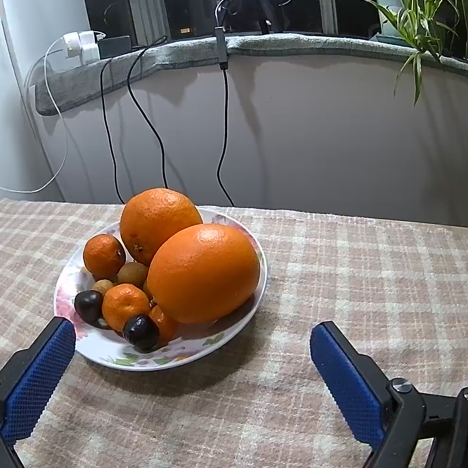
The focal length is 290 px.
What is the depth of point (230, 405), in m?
0.170
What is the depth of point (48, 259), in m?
0.325
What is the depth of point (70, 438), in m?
0.157
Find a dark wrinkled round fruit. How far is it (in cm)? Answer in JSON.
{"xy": [142, 333], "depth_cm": 18.5}
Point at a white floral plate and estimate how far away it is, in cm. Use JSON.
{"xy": [103, 345], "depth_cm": 19.4}
